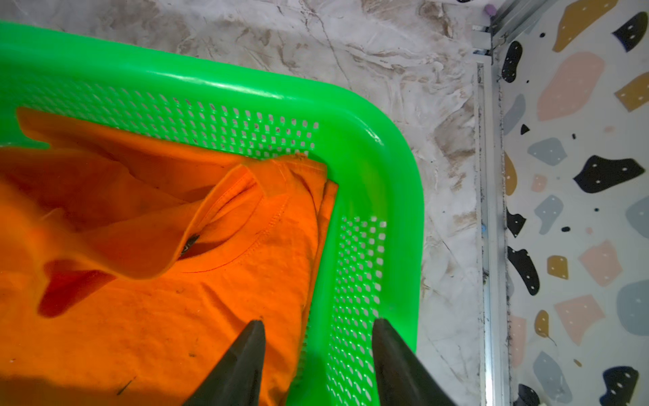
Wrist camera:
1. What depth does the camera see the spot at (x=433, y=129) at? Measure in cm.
I'd estimate 24.6 centimeters.
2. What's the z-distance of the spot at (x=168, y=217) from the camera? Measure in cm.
About 16.8 centimeters from the camera.
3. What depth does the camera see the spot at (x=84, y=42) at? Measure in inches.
Roughly 4.9 inches from the viewpoint.
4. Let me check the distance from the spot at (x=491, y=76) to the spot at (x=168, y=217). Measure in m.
0.383 meters or so.
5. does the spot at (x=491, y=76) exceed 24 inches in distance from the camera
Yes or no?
no
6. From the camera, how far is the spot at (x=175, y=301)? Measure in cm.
It's roughly 18.1 centimeters from the lens.
